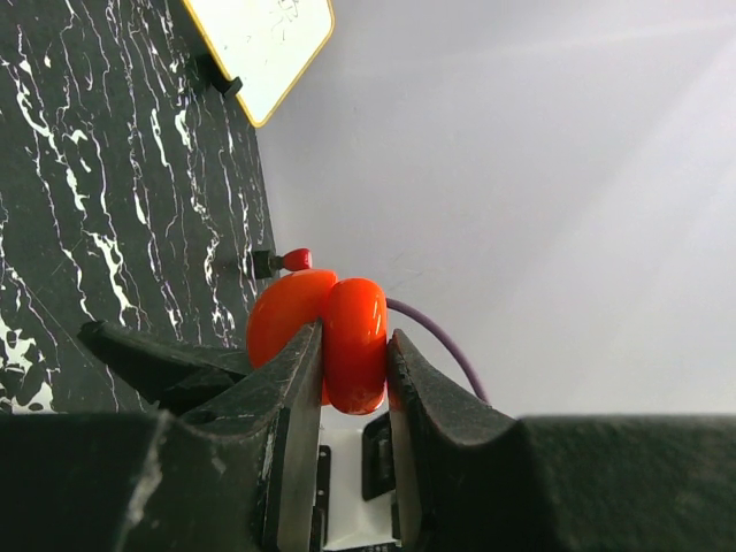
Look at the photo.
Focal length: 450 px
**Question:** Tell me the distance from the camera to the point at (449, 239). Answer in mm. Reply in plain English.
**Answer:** About 742mm from the camera.

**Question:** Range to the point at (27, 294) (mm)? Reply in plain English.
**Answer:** Approximately 261mm.

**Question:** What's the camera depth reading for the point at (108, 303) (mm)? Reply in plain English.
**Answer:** It's roughly 329mm from the lens.

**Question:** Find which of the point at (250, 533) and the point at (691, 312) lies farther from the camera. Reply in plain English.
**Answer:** I'd go with the point at (691, 312).

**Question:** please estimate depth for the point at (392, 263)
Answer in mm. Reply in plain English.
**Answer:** It's about 763mm away.

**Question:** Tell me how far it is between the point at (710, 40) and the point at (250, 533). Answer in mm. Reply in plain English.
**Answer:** Approximately 834mm.

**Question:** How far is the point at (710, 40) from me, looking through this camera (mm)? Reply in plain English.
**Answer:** Around 620mm.

